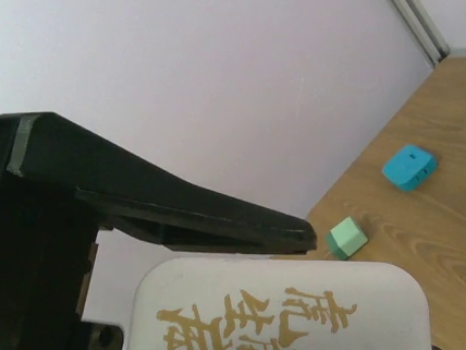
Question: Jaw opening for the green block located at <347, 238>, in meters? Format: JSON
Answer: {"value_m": 0.05}

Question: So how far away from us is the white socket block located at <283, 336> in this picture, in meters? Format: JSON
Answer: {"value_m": 0.08}

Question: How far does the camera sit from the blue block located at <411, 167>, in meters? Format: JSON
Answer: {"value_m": 0.54}

